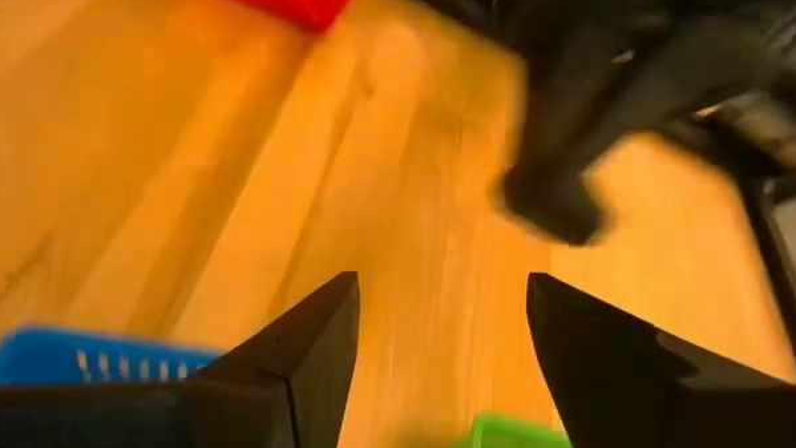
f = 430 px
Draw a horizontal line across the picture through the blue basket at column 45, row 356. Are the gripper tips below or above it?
Above
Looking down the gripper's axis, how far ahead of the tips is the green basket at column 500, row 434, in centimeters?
6.2 cm
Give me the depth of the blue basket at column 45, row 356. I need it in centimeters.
15.1 cm
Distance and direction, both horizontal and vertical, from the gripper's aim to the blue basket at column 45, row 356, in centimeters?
Left 13.6 cm; down 4.6 cm
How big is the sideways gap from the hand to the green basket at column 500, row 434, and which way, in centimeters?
Right 3.9 cm
